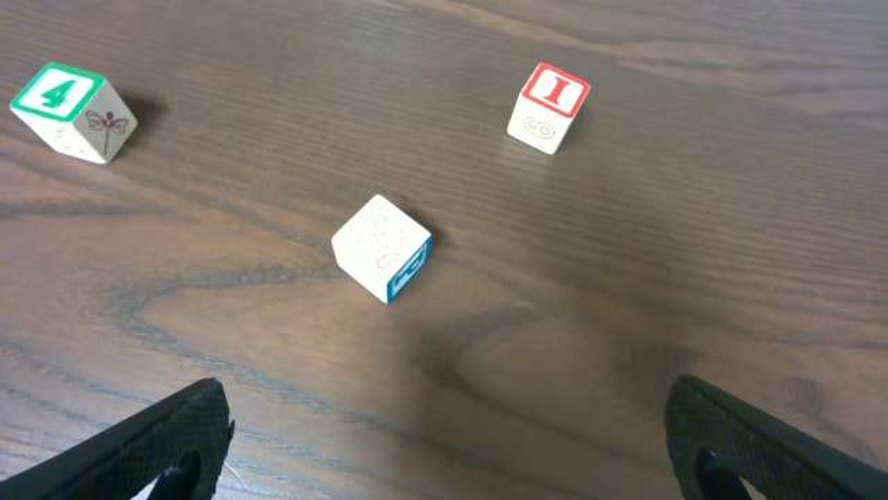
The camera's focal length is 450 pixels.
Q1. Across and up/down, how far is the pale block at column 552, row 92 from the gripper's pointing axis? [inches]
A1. Right by 2.2 inches; up by 1.9 inches

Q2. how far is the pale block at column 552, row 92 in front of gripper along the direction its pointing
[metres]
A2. About 0.171 metres

